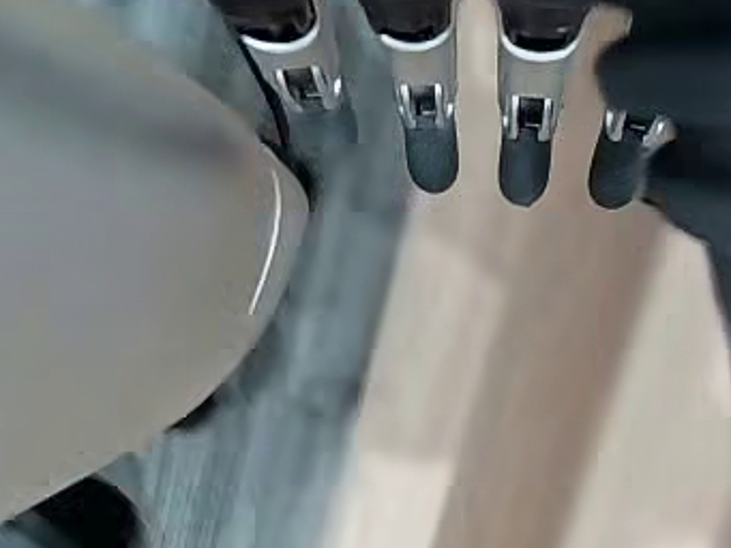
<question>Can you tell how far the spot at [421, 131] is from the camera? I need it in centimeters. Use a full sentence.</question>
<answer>From the viewpoint of this photo, the spot at [421, 131] is 16.8 centimeters away.</answer>
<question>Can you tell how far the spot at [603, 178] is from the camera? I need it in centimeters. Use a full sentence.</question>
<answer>Looking through the camera, the spot at [603, 178] is about 15.9 centimeters away.</answer>
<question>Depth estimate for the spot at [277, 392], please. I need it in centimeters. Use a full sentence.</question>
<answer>From where the picture was taken, the spot at [277, 392] is about 73.2 centimeters away.</answer>
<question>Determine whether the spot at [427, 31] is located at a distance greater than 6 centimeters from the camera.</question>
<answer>Yes.</answer>
